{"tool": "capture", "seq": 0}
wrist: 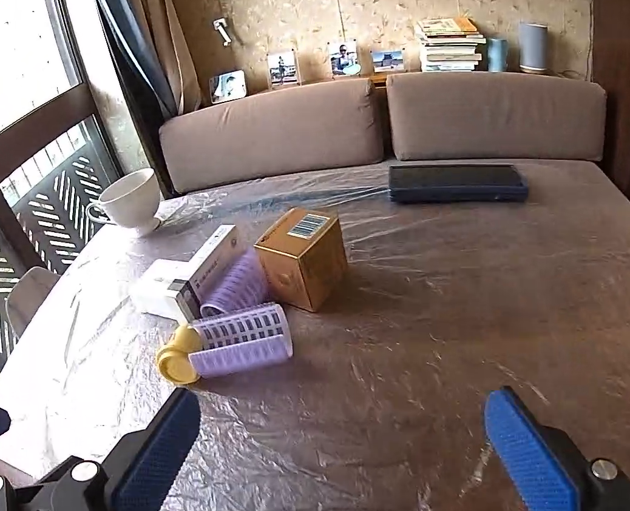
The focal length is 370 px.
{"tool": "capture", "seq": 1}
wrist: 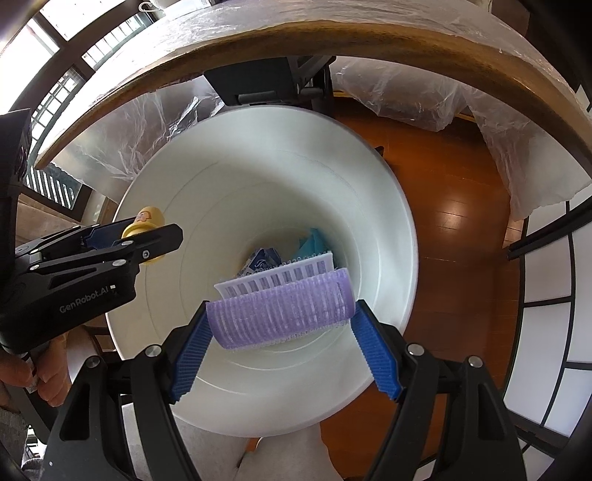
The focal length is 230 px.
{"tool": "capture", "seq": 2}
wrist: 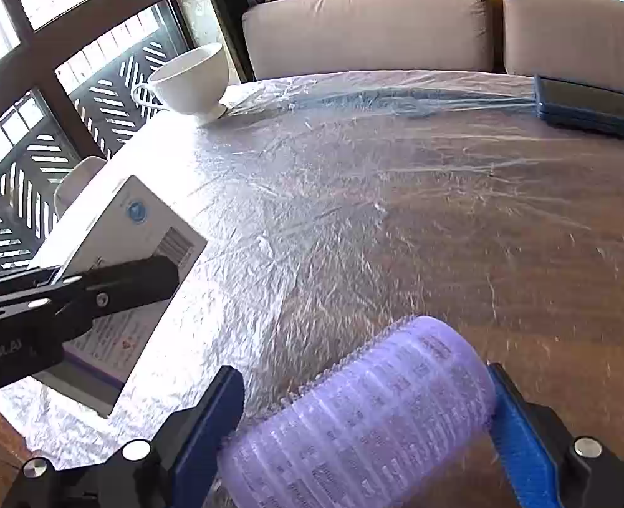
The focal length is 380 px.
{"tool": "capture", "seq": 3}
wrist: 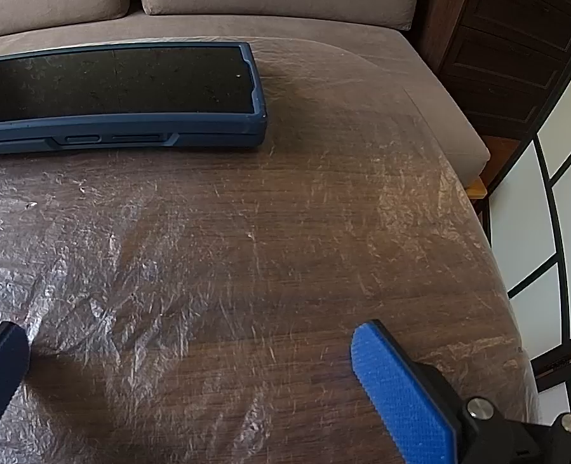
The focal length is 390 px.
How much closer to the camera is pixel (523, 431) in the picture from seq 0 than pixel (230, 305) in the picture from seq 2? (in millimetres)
138 mm.
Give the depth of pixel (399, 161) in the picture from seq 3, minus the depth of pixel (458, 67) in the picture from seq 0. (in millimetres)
-1164 mm.
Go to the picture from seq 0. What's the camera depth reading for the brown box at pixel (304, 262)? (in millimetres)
268 mm.
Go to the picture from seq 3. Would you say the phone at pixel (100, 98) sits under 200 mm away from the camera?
Yes.
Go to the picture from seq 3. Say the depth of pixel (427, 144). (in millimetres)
184 mm.
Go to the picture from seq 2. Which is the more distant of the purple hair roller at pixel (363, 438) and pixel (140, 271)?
Pixel (140, 271).
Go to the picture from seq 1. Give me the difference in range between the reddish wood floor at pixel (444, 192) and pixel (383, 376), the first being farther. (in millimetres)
762 mm.
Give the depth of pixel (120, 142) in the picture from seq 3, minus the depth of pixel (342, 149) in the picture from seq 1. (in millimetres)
-26 mm.
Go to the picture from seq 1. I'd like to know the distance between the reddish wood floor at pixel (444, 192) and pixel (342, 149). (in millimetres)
967 mm.
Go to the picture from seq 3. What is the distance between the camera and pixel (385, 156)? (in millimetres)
172 mm.
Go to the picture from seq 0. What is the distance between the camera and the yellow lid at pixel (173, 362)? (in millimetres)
250 mm.
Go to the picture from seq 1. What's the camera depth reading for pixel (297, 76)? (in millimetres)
154 mm.
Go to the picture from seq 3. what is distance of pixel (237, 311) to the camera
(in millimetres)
119 mm.
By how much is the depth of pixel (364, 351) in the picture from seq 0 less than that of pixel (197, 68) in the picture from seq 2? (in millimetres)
71 mm.
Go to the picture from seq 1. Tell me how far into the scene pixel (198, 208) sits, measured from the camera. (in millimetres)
269 mm.
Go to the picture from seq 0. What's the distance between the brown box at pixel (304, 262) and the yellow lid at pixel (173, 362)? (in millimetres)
121 mm.
